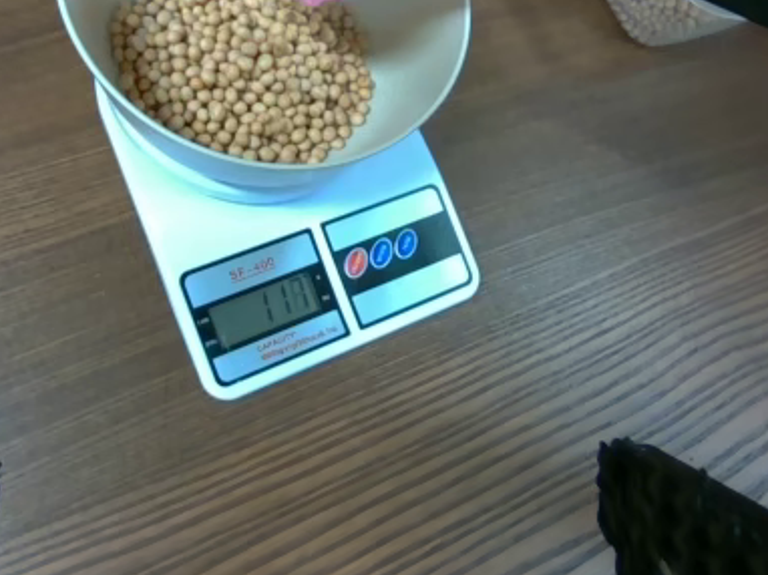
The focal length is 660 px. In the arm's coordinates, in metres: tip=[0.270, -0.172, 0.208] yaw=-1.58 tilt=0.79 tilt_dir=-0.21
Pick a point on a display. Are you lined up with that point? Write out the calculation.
Display: at (282, 300)
Going straight down, the gripper lands at: (218, 455)
Offset right in the image ≈ 0.026 m
Offset up in the image ≈ 0.071 m
Image right, in the arm's axes = (cos(yaw), sin(yaw)) = (cos(-1.58), sin(-1.58)) = (-0.009, -1.000)
Image up, in the arm's axes = (-sin(yaw), cos(yaw)) = (1.000, -0.009)
Move = offset right × image right + offset up × image up = 0.026 × (-0.009, -1.000) + 0.071 × (1.000, -0.009) = (0.071, -0.027) m
Goal = tip + move = (0.270, -0.172) + (0.071, -0.027) = (0.341, -0.199) m
Distance to move = √(0.071² + (-0.027)²) = 0.076 m
Lined up (within 0.02 m)? 0.076 ≥ 0.02, so no
